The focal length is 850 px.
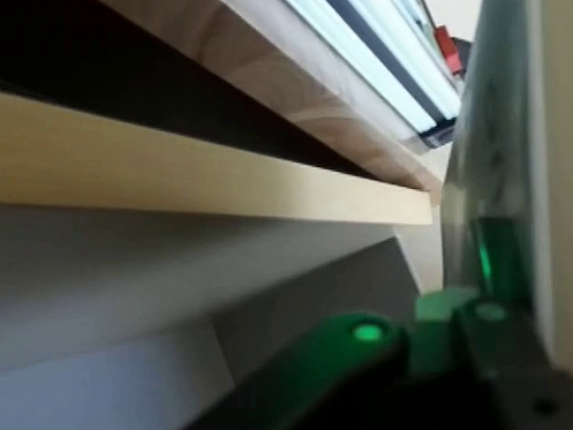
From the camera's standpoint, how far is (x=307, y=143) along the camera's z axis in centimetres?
49.4

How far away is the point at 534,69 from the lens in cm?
13.4

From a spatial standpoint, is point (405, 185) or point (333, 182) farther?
point (405, 185)

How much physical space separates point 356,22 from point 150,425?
0.881 ft

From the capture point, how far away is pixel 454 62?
63.6 centimetres

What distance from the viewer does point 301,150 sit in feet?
1.651

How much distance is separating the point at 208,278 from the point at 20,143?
225 millimetres

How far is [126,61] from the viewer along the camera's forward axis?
35.6 cm

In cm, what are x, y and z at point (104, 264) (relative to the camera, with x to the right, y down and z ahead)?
(-5.7, 1.6, 28.3)

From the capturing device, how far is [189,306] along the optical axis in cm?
49.8

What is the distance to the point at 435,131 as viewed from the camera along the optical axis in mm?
604

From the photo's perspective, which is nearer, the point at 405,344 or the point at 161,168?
the point at 405,344

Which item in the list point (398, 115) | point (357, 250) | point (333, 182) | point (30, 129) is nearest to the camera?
point (30, 129)

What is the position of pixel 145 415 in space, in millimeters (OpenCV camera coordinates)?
(-81, 118, 524)

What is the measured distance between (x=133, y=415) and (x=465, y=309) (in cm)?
41.5

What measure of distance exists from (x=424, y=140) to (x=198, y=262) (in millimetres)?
296

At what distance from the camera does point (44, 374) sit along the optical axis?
46.1 centimetres

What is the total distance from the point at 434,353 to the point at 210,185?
159mm

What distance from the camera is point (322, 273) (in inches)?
23.82

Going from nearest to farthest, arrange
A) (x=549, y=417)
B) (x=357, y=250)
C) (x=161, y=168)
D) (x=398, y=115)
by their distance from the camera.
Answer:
(x=549, y=417) → (x=161, y=168) → (x=398, y=115) → (x=357, y=250)

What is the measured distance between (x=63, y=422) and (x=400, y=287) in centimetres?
23.5

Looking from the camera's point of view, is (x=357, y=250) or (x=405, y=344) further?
(x=357, y=250)

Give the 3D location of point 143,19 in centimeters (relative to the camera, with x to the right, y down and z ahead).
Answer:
(-4.9, -6.9, 30.6)
